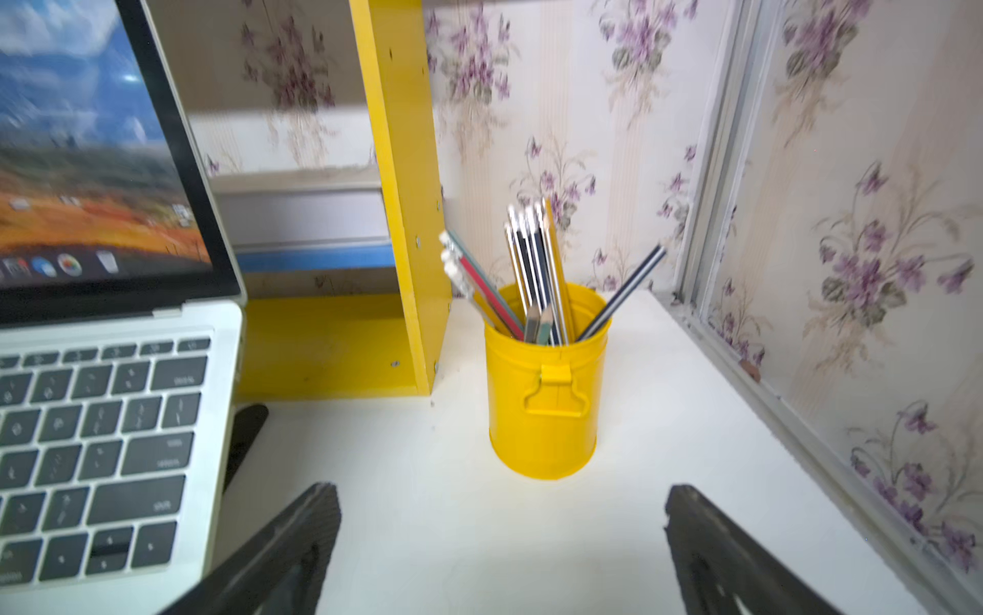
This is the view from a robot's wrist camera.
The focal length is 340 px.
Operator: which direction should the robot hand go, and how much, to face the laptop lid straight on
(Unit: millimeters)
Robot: 201 mm left; 34 mm up
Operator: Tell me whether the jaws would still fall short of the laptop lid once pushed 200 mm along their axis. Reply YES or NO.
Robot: NO
